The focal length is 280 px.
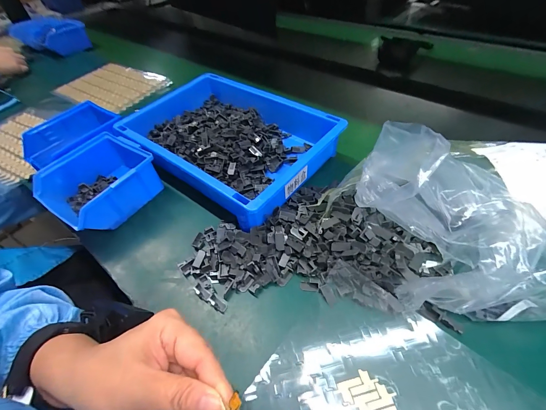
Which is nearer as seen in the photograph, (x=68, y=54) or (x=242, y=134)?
(x=242, y=134)

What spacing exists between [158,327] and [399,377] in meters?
0.215

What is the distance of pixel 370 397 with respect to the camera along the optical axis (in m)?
0.243

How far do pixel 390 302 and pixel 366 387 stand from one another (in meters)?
0.082

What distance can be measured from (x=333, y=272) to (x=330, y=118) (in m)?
0.232

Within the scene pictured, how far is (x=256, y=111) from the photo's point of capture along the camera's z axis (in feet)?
1.594

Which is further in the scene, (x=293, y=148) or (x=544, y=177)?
(x=293, y=148)

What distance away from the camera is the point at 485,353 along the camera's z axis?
256mm

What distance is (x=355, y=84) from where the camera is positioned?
66.2 centimetres

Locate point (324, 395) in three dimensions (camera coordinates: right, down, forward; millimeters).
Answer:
(46, 170, 248)

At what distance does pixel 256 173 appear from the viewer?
414 millimetres

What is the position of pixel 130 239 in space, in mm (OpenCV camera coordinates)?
(-196, 47, 382)

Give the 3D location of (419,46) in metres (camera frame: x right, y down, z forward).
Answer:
(0.385, -0.415, 0.727)

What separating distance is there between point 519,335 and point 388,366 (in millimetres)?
126

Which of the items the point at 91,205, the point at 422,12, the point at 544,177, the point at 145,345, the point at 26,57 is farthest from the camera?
the point at 422,12

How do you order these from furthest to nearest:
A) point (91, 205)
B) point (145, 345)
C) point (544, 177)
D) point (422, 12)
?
point (422, 12) → point (91, 205) → point (544, 177) → point (145, 345)

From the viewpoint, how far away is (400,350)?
0.263m

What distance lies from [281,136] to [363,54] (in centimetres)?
45.3

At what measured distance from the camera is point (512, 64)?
62.1 cm

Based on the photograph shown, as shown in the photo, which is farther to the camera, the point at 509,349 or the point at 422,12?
the point at 422,12

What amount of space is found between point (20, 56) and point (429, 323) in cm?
113.4

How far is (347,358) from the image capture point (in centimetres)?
26.4

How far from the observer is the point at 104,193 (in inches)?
13.84
